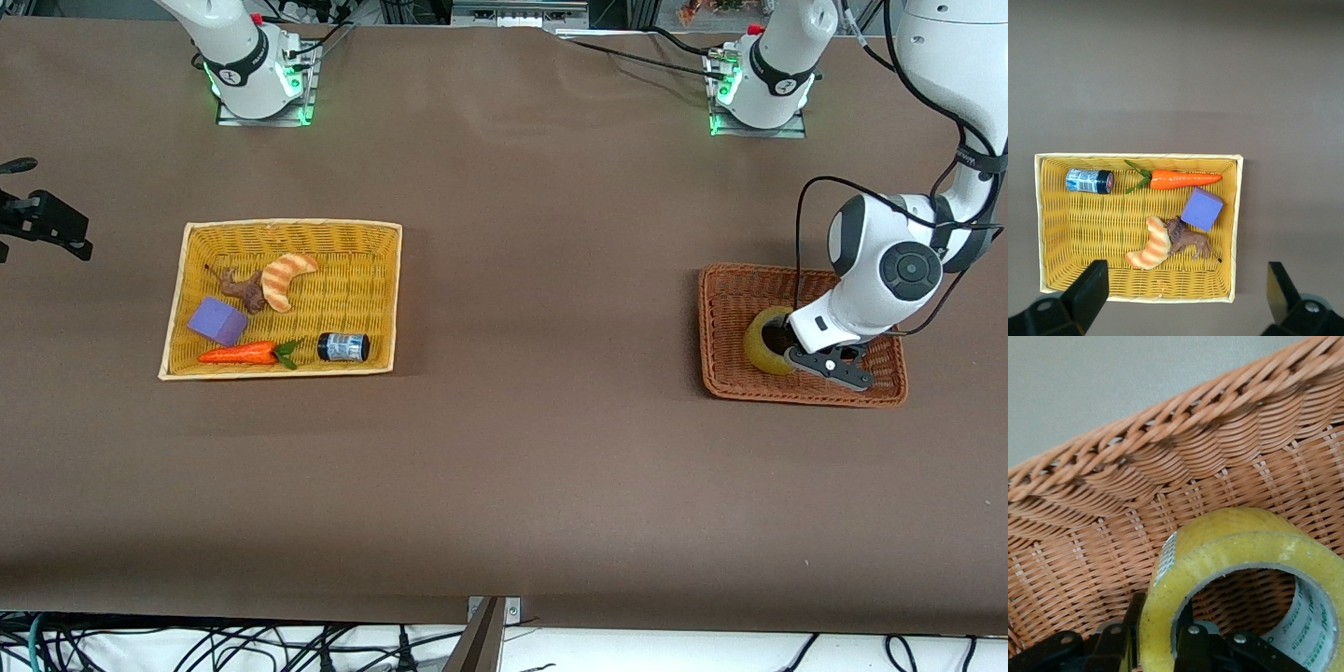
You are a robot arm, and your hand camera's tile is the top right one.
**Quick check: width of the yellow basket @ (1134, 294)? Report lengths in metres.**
Close to 0.382 metres.

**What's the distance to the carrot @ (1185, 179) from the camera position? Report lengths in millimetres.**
About 539 millimetres.

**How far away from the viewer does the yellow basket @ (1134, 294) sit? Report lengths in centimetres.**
53.8 centimetres from the camera.

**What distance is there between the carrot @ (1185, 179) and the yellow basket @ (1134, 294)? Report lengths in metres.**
Close to 0.252 metres.

